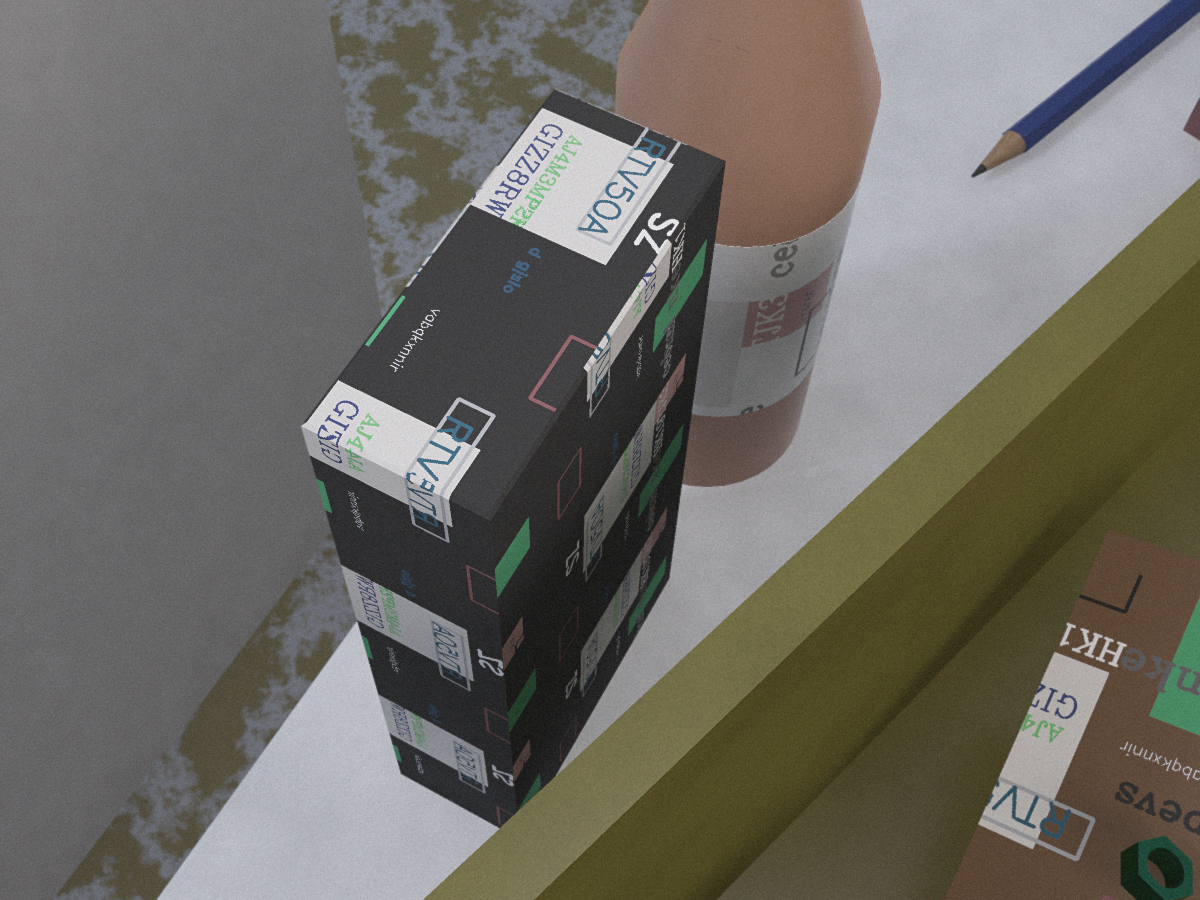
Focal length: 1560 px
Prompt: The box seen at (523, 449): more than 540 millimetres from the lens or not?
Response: nope

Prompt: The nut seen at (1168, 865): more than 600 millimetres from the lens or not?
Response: nope

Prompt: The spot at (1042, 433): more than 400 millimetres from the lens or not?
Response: nope

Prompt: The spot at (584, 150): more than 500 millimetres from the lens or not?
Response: nope

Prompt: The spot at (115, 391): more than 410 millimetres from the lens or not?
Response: yep

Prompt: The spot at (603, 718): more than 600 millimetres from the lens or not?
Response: nope

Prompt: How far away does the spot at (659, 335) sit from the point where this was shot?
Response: 299 millimetres

